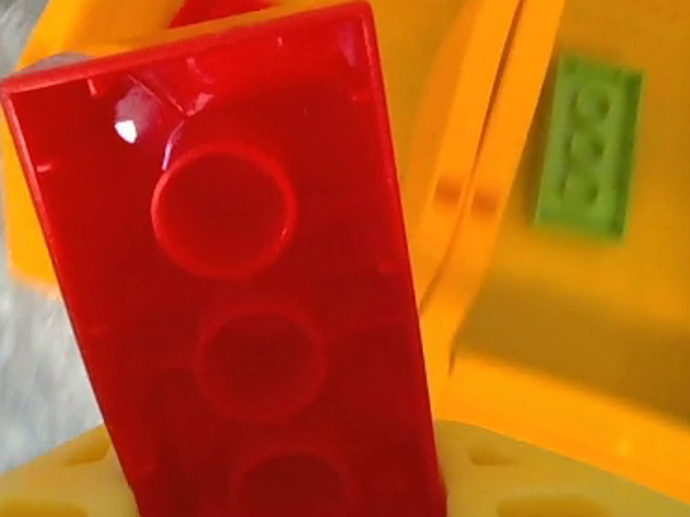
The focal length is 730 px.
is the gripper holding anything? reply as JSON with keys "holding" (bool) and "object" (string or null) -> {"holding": true, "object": "red Lego-style brick"}
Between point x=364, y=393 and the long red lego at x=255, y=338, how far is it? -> Approximately 0.5 inches.
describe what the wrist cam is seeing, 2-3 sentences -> A red Lego-style brick is held up close to the camera between two yellow gripper fingers, with its hollow underside showing. Behind it is an orange plastic container with a green brick in it, and a bit of grey surface shows at the left.
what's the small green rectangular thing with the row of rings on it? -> It's a green Lego-style brick.
